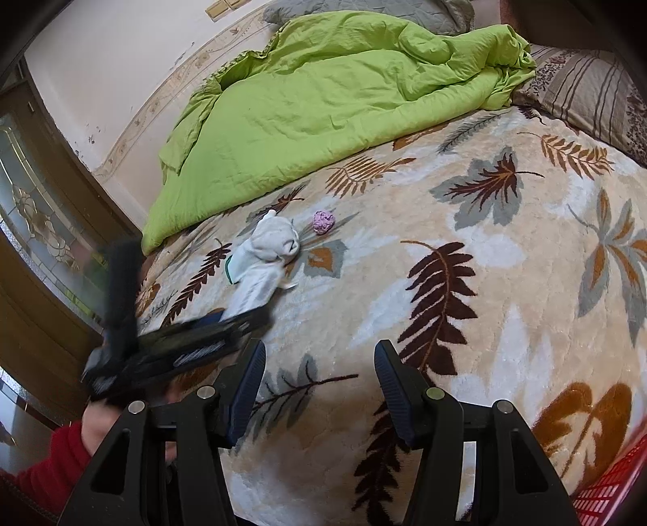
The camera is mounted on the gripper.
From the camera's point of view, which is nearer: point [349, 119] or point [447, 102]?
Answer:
Point [447, 102].
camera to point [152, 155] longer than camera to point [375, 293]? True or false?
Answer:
True
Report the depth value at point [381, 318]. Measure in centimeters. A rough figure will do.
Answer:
19 centimetres or so.
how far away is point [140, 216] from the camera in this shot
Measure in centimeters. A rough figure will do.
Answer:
Depth: 106 centimetres.
